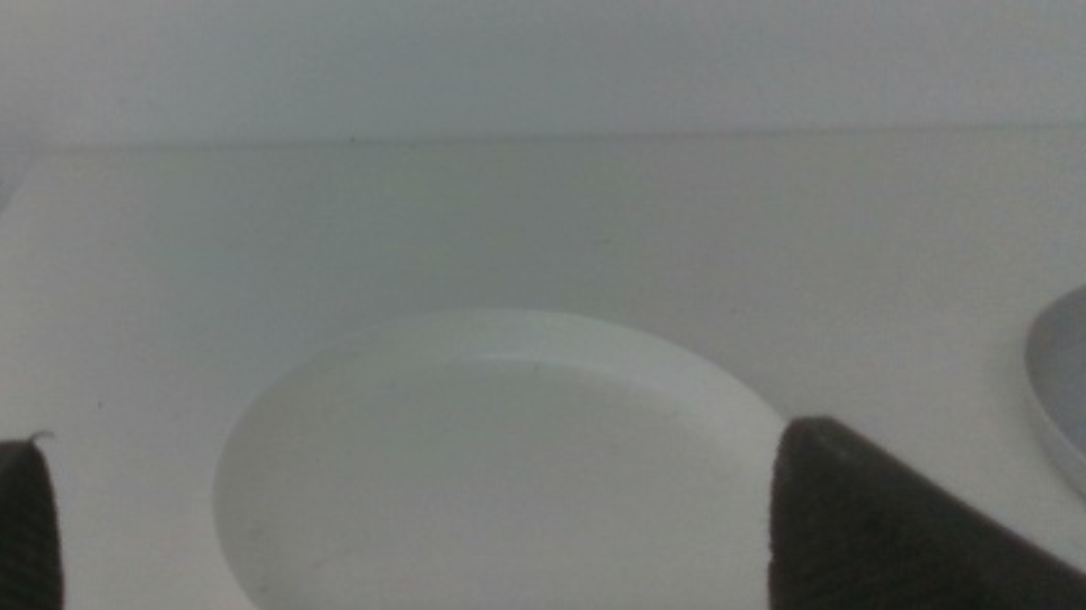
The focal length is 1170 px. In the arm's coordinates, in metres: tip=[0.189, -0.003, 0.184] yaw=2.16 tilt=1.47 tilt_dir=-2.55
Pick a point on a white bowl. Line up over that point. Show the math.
White bowl: pixel (495, 461)
Spot straight below the gripper: below the picture
Offset right in the picture ≈ 0.032 m
Offset up in the picture ≈ 0.215 m
Picture right, in the arm's axes = (cos(yaw), sin(yaw)) = (cos(2.16), sin(2.16)) = (-0.556, 0.831)
Picture up, in the arm's axes = (-sin(yaw), cos(yaw)) = (-0.831, -0.556)
Move = offset right × picture right + offset up × picture up = 0.032 × (-0.556, 0.831) + 0.215 × (-0.831, -0.556) = (-0.196, -0.093) m
Goal = tip + move = (0.189, -0.003) + (-0.196, -0.093) = (-0.007, -0.096) m
Length of the move = √((-0.196)² + (-0.093)²) = 0.217 m
Already lined up (within 0.02 m)? 0.217 ≥ 0.02, so no
